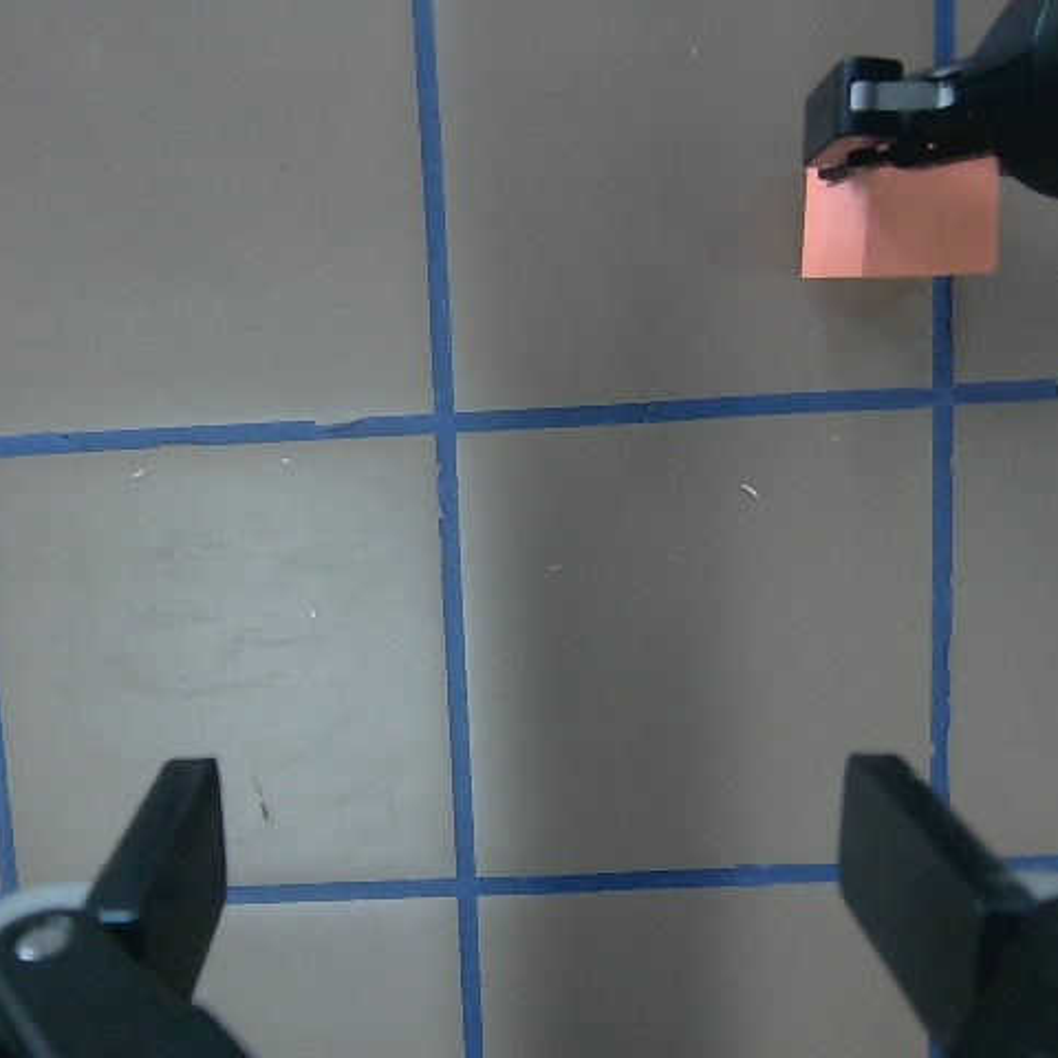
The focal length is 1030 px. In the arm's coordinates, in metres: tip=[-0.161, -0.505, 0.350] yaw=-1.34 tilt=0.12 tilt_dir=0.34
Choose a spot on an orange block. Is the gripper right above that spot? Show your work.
Orange block: at (887, 221)
Spot straight below the gripper: (506, 538)
Offset right in the image ≈ 0.158 m
Offset up in the image ≈ 0.138 m
Image right, in the arm's axes = (cos(yaw), sin(yaw)) = (cos(-1.34), sin(-1.34)) = (0.229, -0.973)
Image up, in the arm's axes = (-sin(yaw), cos(yaw)) = (0.973, 0.229)
Move = offset right × image right + offset up × image up = 0.158 × (0.229, -0.973) + 0.138 × (0.973, 0.229) = (0.170, -0.122) m
Target = tip + move = (-0.161, -0.505) + (0.170, -0.122) = (0.009, -0.627) m
Length of the move = √(0.170² + (-0.122)²) = 0.209 m
Lined up (within 0.02 m)? 0.209 ≥ 0.02, so no
